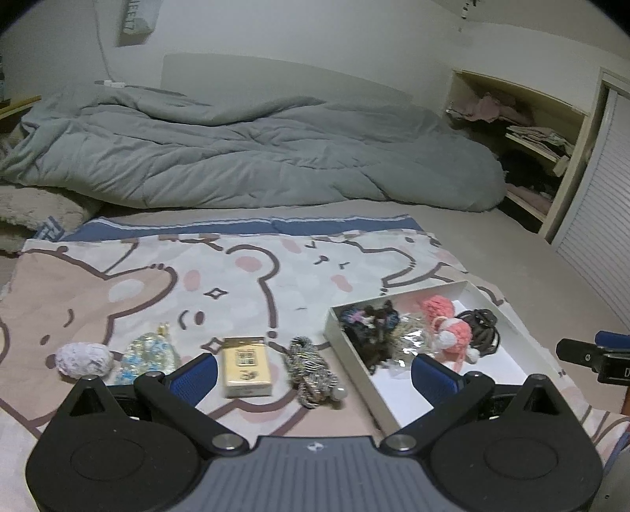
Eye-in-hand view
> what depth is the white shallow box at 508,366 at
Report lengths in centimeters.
42.3 centimeters
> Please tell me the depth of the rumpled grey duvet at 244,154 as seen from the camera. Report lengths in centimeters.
73.3 centimeters
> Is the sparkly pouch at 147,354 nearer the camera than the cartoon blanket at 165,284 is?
yes
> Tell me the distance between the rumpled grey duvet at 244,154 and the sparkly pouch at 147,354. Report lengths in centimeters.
61.9 centimeters
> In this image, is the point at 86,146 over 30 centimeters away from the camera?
yes
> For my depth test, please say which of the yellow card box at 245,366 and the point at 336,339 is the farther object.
the point at 336,339
